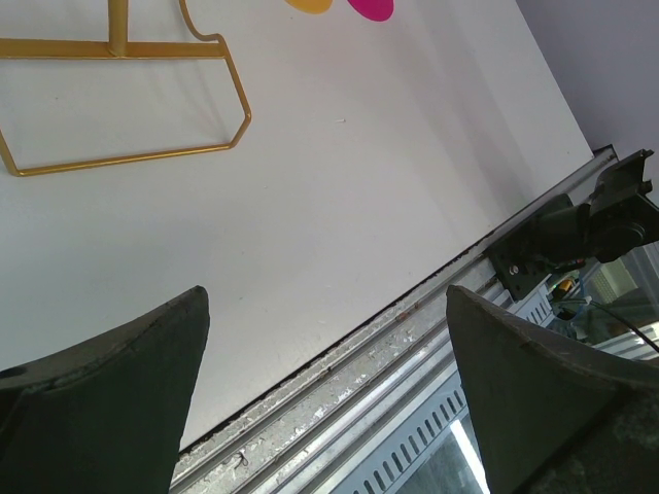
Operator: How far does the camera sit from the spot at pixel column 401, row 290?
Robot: ~382 millimeters
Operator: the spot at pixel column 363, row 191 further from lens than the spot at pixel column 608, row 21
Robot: no
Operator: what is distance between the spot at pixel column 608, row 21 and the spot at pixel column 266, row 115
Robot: ~594 millimeters
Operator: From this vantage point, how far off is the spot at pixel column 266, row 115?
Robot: ~354 millimeters
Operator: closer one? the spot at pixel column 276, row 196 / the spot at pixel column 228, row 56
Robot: the spot at pixel column 228, row 56
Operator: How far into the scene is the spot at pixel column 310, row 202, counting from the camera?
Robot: ~356 millimeters
